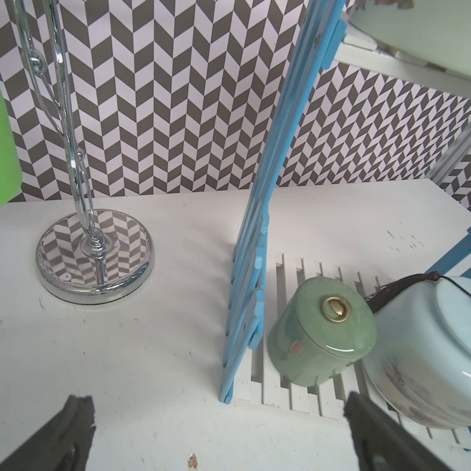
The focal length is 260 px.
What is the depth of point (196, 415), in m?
0.268
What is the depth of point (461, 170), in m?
0.703
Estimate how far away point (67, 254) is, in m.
0.333
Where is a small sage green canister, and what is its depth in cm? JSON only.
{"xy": [323, 334], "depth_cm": 24.0}
